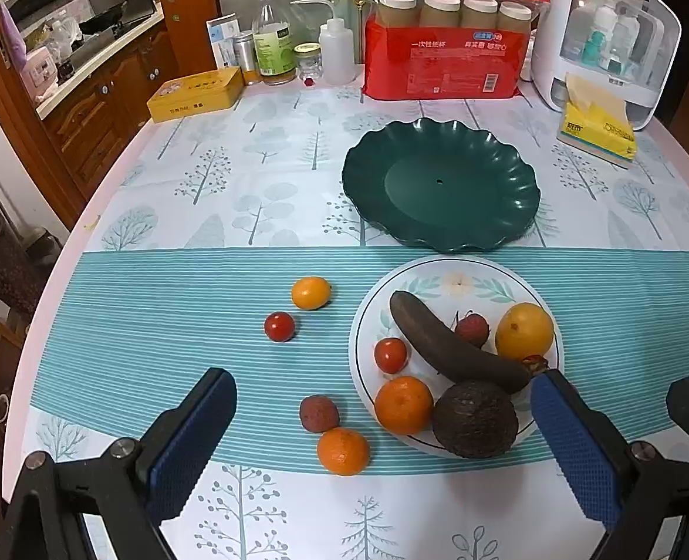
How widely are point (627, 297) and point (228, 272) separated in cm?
45.1

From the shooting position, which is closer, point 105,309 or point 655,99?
point 105,309

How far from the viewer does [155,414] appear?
29.5 centimetres

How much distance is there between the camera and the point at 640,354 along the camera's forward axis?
0.28 m

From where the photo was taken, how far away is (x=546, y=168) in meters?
0.44

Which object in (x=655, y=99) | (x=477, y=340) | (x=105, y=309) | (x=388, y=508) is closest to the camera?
(x=388, y=508)

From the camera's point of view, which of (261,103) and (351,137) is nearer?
(351,137)

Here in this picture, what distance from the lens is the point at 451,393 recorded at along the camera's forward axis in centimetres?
24.3

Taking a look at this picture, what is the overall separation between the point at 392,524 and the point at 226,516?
0.445 ft

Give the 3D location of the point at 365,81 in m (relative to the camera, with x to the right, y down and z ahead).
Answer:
(0.030, -0.338, 0.548)

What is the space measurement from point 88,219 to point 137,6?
6.191 feet

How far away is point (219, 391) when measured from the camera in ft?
0.33

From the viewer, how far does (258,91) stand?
62.4 centimetres

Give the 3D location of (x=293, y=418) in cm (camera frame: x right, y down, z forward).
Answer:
(-4.5, 11.7, 28.9)

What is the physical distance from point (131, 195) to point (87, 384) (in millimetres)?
298

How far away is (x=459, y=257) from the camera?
36.6 cm

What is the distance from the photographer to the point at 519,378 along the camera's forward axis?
26.2 cm

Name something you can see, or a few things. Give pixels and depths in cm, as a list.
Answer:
- white plate (367, 336): 32.7 cm
